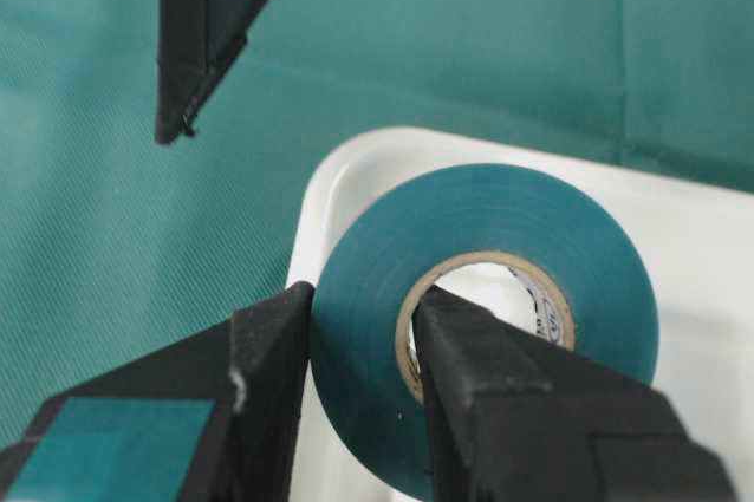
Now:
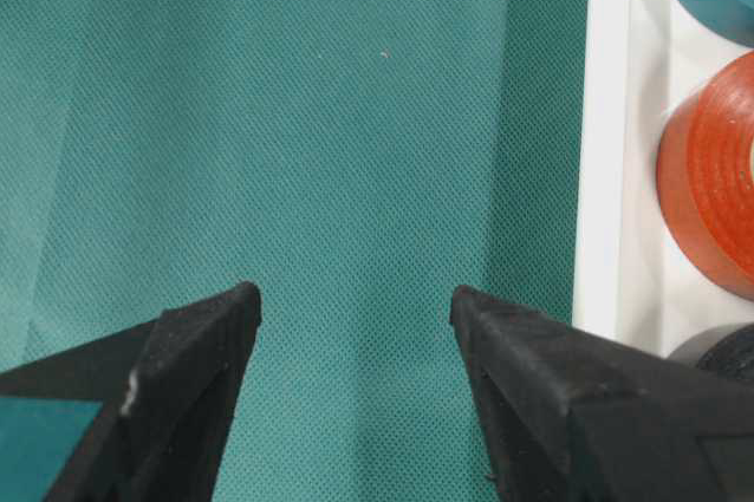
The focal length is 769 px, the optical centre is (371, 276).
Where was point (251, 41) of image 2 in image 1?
out of view
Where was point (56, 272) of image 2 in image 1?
out of view
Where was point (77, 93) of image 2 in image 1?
out of view
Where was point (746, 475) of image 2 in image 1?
on the gripper
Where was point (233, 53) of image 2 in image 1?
out of view
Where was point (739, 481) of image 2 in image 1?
on the gripper
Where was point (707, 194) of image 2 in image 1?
out of view
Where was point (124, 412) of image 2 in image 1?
on the gripper
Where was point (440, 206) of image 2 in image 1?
out of view
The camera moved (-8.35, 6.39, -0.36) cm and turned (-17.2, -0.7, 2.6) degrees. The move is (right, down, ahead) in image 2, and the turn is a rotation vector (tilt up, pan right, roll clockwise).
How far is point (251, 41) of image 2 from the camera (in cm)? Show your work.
Match in image 1: out of view, so can't triangulate
Estimated depth ~ 22.5 cm
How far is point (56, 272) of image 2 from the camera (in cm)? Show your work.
Match in image 1: out of view, so can't triangulate
Estimated depth ~ 21.0 cm
